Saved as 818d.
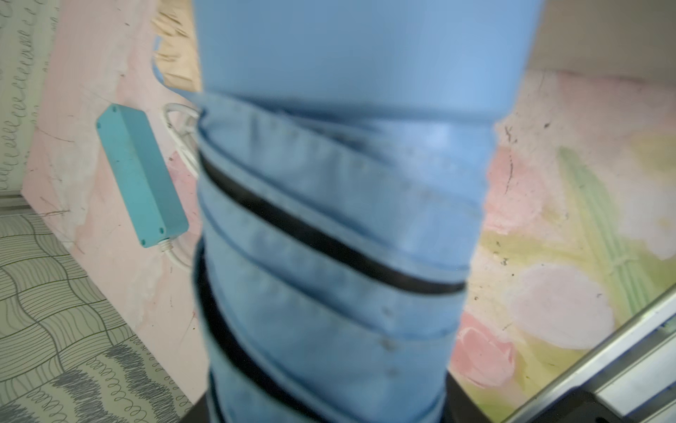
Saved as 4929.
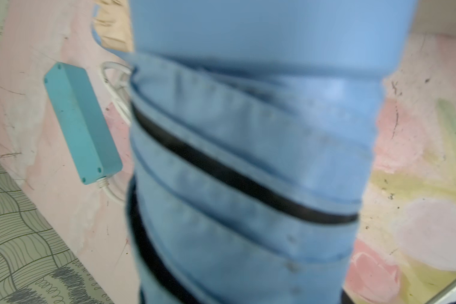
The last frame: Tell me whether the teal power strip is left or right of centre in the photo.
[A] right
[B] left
[B]

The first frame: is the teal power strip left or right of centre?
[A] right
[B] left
[B]

